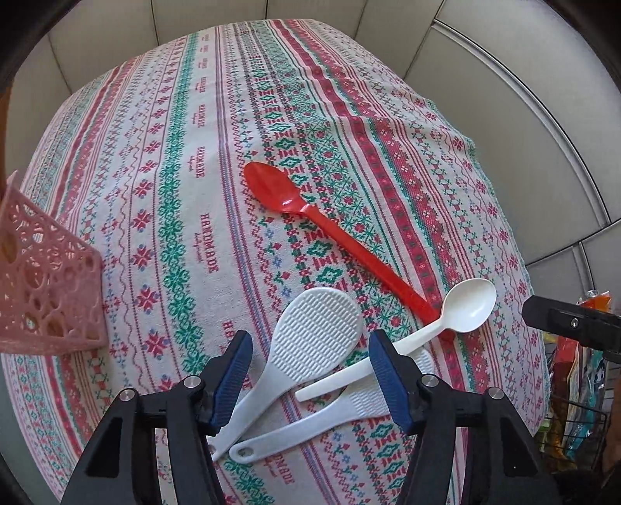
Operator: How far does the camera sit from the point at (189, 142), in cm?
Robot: ~16.3cm
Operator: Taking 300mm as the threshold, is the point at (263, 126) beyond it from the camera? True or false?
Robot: false
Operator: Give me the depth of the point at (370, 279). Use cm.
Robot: ~15.0cm
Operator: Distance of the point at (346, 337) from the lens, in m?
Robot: ~0.131m
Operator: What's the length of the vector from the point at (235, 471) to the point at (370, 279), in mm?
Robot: ~152mm
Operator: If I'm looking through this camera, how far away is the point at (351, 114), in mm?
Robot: ~197mm
